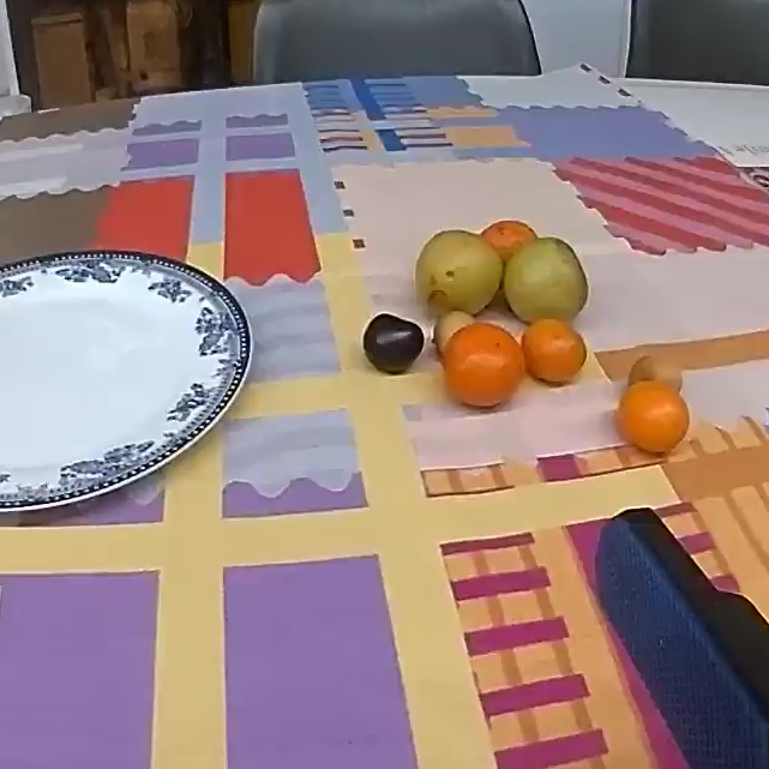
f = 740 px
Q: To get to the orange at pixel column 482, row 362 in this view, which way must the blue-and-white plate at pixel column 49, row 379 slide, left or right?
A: right
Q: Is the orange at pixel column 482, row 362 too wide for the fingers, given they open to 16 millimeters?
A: Yes
